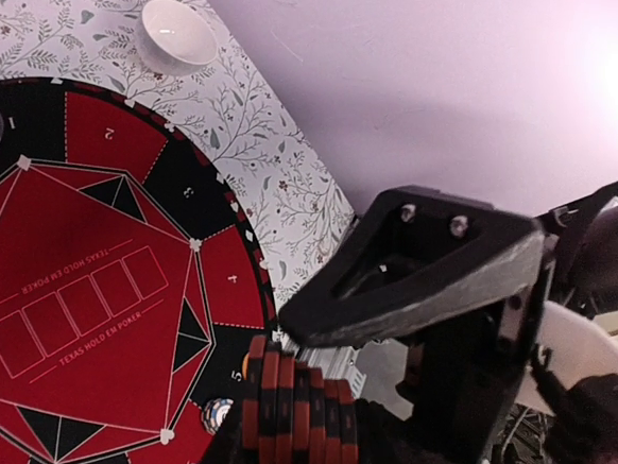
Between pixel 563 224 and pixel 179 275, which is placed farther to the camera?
pixel 179 275

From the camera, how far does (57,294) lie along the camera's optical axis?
0.256 m

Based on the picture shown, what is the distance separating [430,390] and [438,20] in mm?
584

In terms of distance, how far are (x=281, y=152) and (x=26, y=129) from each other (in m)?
0.393

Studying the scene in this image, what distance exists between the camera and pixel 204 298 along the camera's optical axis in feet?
1.243

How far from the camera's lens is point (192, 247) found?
1.276 feet

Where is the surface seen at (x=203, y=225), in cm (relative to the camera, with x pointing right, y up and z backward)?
(-12.3, 0.7, -41.0)

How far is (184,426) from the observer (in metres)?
0.306

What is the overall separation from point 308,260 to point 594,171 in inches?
22.59

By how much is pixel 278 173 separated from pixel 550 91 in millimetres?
497

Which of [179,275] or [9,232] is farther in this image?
[179,275]

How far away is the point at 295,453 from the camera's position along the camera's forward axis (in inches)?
2.46

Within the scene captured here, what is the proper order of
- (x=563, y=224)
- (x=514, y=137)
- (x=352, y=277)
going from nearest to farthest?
(x=352, y=277), (x=563, y=224), (x=514, y=137)

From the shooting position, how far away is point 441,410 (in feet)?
0.470

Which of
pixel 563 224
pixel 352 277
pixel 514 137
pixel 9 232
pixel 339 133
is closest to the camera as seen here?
pixel 352 277

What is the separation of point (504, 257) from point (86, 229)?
1.093 ft

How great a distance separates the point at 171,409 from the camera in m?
0.303

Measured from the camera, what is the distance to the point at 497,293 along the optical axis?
0.097 m

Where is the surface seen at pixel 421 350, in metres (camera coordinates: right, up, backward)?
(0.050, -0.053, -0.152)

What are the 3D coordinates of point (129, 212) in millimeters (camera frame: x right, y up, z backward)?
(-183, 20, -338)

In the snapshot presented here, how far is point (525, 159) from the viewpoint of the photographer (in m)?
0.592

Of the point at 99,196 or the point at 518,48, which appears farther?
the point at 518,48

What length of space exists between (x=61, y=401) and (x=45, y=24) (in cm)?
40.6
